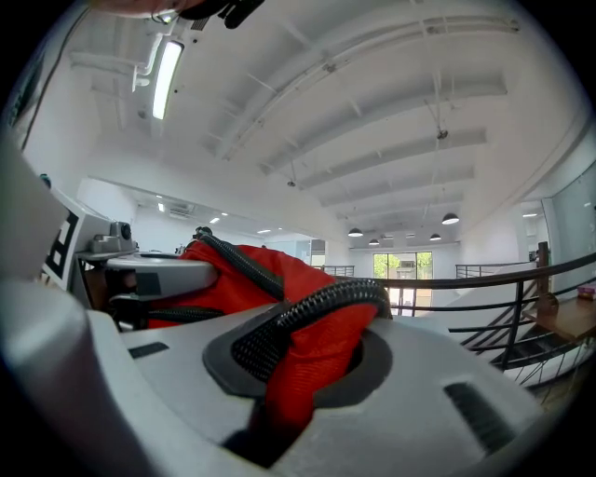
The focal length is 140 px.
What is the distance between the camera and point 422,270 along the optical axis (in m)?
5.77

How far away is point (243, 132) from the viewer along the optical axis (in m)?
2.40

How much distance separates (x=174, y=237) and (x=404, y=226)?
1188.3 cm

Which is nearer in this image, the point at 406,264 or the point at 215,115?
the point at 215,115

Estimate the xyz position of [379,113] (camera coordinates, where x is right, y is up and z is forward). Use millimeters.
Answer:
(1425, 2154, 1819)

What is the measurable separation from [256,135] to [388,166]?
11.654 feet

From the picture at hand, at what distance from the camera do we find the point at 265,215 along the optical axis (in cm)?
421.5

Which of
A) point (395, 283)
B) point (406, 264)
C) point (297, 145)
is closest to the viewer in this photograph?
point (395, 283)

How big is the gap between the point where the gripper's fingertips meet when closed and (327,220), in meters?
6.21

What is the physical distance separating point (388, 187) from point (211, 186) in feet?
17.65

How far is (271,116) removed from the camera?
221.1cm

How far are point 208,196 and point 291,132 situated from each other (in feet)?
8.23

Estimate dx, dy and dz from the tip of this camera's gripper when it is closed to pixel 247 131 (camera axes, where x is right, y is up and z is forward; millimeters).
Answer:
(-1037, 2123, 2261)

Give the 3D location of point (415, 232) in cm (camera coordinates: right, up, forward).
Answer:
(565.0, 10.0, 565.8)

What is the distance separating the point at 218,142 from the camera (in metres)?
2.75

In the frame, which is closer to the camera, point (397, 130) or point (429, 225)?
point (397, 130)

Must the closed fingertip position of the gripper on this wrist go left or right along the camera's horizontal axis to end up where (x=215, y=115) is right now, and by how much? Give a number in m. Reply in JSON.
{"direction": "left", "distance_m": 1.680}

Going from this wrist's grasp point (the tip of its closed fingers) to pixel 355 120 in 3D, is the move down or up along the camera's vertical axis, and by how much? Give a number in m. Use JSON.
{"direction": "up", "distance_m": 2.234}

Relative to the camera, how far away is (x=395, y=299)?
670.8 centimetres

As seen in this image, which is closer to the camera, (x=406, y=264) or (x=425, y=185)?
(x=425, y=185)

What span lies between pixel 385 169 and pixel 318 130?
7.440 ft

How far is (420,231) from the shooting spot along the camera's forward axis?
5.53 meters

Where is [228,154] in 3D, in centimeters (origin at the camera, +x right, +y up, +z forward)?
(-172.5, 196.9, 295.7)

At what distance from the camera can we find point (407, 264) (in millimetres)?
6244

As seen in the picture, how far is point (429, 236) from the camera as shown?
5267mm

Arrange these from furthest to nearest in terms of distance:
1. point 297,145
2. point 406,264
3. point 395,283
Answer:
point 406,264
point 297,145
point 395,283

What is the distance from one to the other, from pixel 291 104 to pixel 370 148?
6.856ft
